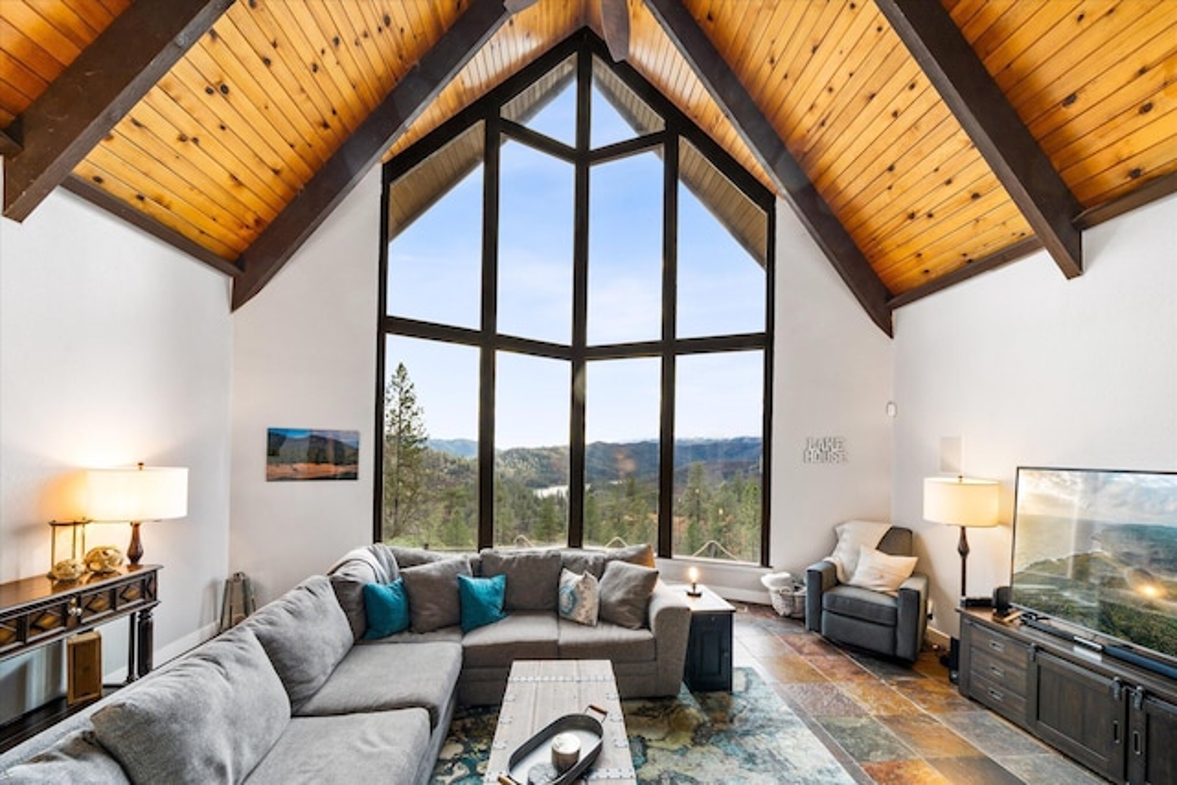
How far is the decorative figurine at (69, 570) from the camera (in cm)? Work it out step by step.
Opposite edges: (49, 571), (87, 571)
True span ≈ 19.1 cm
Span in pixels = 87 − 49 = 38 px
Focal length ≈ 570 px
Distance = focal length × true span / span in pixels = 570 × 19.1 / 38 = 286.5 cm
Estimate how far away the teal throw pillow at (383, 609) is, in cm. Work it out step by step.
Opposite edges: (386, 582), (386, 638)
True span ≈ 33.1 cm
Span in pixels = 638 − 582 = 56 px
Distance = focal length × true span / span in pixels = 570 × 33.1 / 56 = 336.9 cm
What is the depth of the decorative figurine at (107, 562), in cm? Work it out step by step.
Opposite edges: (83, 560), (124, 560)
True span ≈ 22.0 cm
Span in pixels = 124 − 83 = 41 px
Distance = focal length × true span / span in pixels = 570 × 22.0 / 41 = 305.9 cm
